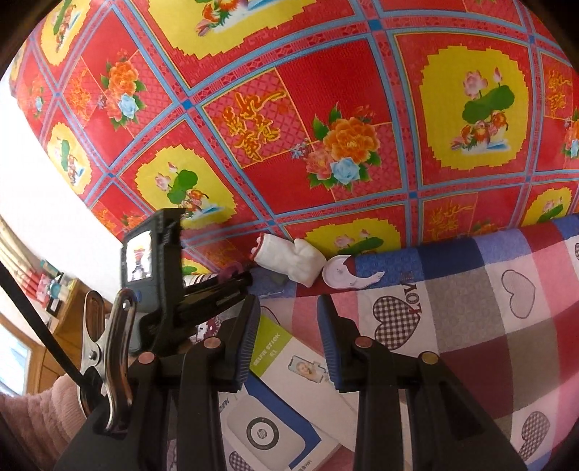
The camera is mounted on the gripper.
The actual distance between the crumpled white glove near 290,259 and the white box near 290,362 is close to 0.108 m.
The Euclidean distance from the surface at 349,65 to the white tape dispenser near 340,275 measures 0.207 m.
Comparing how far the white tape dispenser near 340,275 and the bed near 470,308 are from the camera, the nearer is the bed.
Measured in 3D, the distance from the surface at 292,60 to the bed near 470,308 is 0.254 m.
Judging by eye, the white box near 290,362 is 0.171 m from the camera.
The distance from the camera to the crumpled white glove near 290,259 is 0.239 m.
The surface at 292,60 appears at a camera distance of 0.110 m.
The surface at 349,65 lies at roughly 0.107 m from the camera.
